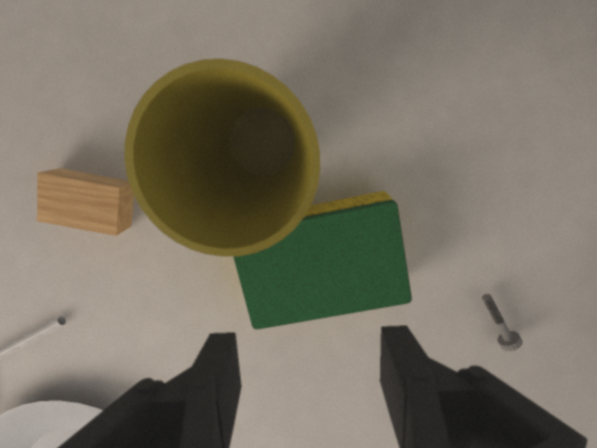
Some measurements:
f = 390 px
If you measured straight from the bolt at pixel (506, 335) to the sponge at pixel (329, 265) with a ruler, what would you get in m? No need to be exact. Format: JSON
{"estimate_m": 0.13}

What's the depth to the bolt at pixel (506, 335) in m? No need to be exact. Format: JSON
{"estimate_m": 0.25}

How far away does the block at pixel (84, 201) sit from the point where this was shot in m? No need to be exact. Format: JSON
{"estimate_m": 0.23}

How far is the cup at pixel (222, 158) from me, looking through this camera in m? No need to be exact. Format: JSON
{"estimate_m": 0.22}

